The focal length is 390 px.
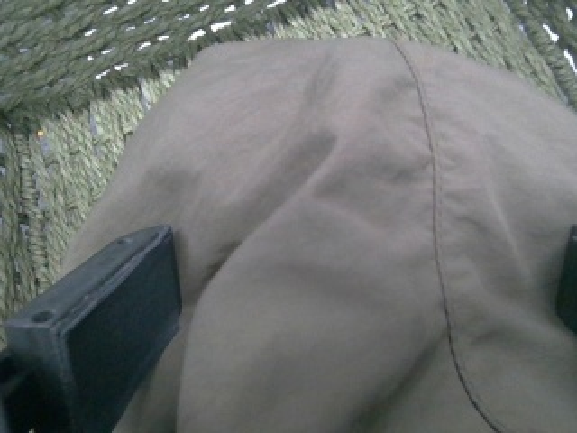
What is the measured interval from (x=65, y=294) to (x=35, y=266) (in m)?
0.14

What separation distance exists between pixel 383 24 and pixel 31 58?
0.16 metres

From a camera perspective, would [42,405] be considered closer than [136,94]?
Yes

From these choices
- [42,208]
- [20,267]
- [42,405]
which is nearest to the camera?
[42,405]

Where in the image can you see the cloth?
[348, 181]

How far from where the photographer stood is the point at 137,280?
7.7cm

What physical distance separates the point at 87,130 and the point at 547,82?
0.22 meters

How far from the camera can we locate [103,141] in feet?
0.64

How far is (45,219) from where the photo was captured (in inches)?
7.55

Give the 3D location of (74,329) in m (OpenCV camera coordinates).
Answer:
(-0.031, 0.017, 0.061)

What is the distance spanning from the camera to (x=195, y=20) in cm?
18.8

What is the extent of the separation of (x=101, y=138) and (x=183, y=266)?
130mm

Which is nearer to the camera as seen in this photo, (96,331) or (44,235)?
(96,331)

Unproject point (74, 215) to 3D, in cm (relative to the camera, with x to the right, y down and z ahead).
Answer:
(-9.7, 0.0, 18.8)

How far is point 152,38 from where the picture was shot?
18.9 cm

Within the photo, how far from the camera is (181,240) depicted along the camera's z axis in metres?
0.10

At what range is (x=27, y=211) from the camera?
19.0 centimetres

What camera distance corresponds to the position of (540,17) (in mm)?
165
